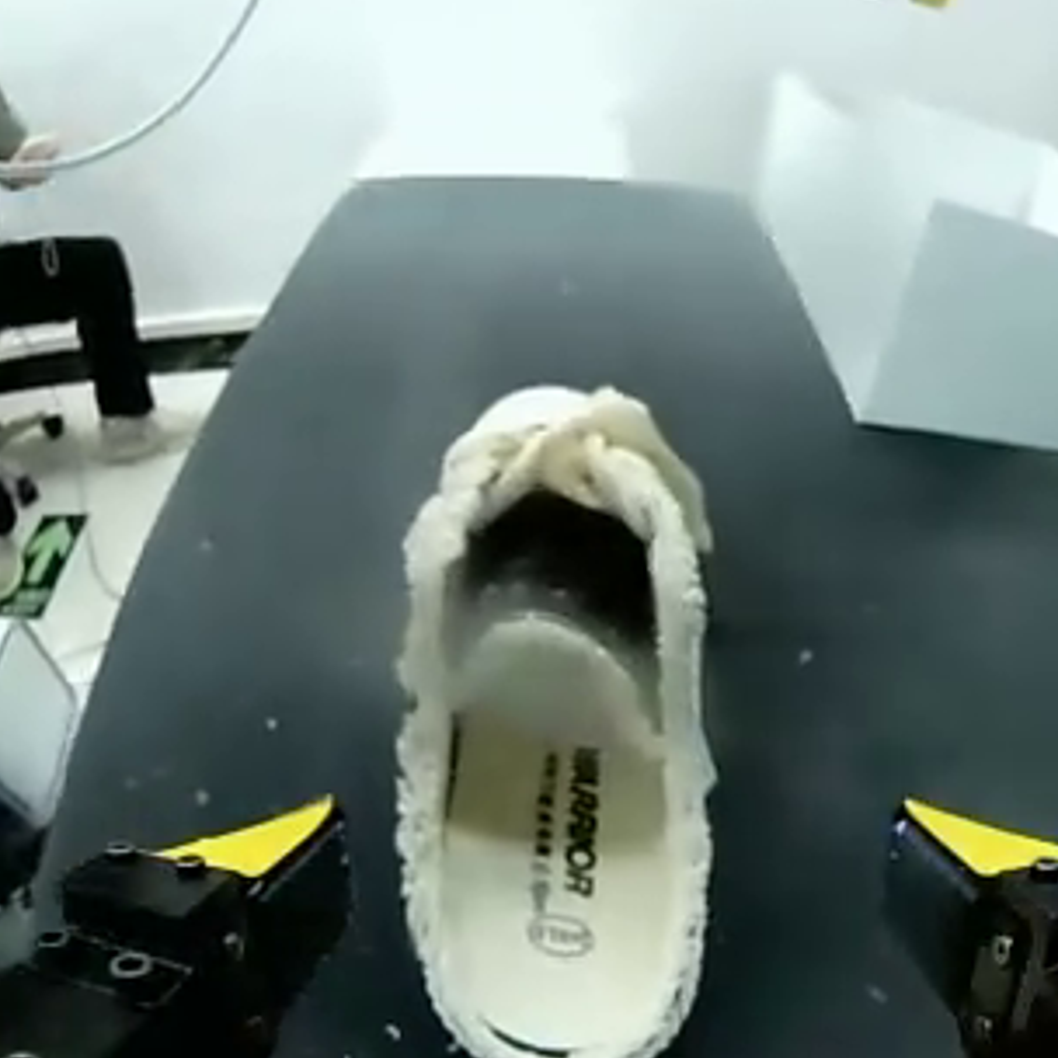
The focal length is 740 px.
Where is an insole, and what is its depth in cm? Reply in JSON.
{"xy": [558, 910], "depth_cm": 17.9}
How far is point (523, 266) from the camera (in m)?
0.502
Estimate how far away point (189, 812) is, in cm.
20.9
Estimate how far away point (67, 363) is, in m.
1.515
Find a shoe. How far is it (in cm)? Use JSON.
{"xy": [558, 770], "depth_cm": 20.6}
